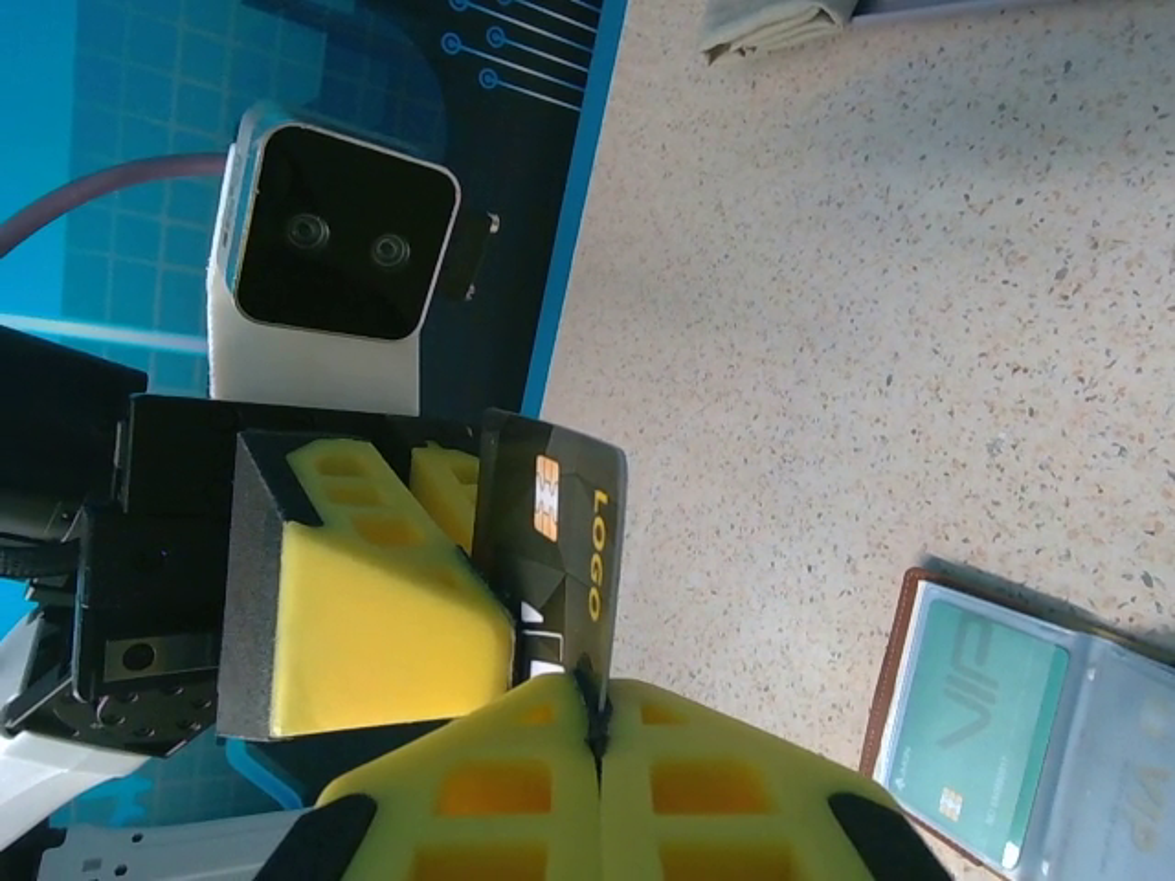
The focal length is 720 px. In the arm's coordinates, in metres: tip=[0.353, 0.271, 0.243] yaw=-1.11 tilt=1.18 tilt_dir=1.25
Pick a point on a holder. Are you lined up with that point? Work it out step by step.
Holder: at (1120, 753)
Spot straight below the gripper: right of the picture
Error right in the picture ~ -0.048 m
Error up in the picture ~ -0.029 m
Picture right, in the arm's axes = (cos(yaw), sin(yaw)) = (cos(-1.11), sin(-1.11)) = (0.445, -0.896)
Picture up, in the arm's axes = (-sin(yaw), cos(yaw)) = (0.896, 0.445)
Move = error right * picture right + error up * picture up = -0.048 * (0.445, -0.896) + (-0.029) * (0.896, 0.445) = (-0.047, 0.030) m
Goal = tip + move = (0.353, 0.271) + (-0.047, 0.030) = (0.306, 0.301) m
Distance to move = sqrt((-0.047)**2 + 0.030**2) = 0.056 m
Lined up (within 0.02 m)? 0.056 >= 0.02, so no
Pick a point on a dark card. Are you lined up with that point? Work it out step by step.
Dark card: at (573, 524)
Spot straight below the gripper: right of the picture
Error right in the picture ~ 0.003 m
Error up in the picture ~ 0.024 m
Picture right, in the arm's axes = (cos(yaw), sin(yaw)) = (cos(-1.11), sin(-1.11)) = (0.445, -0.896)
Picture up, in the arm's axes = (-sin(yaw), cos(yaw)) = (0.896, 0.445)
Move = error right * picture right + error up * picture up = 0.003 * (0.445, -0.896) + 0.024 * (0.896, 0.445) = (0.023, 0.008) m
Goal = tip + move = (0.353, 0.271) + (0.023, 0.008) = (0.376, 0.279) m
Distance to move = sqrt(0.023**2 + 0.008**2) = 0.024 m
Lined up (within 0.02 m)? 0.024 >= 0.02, so no
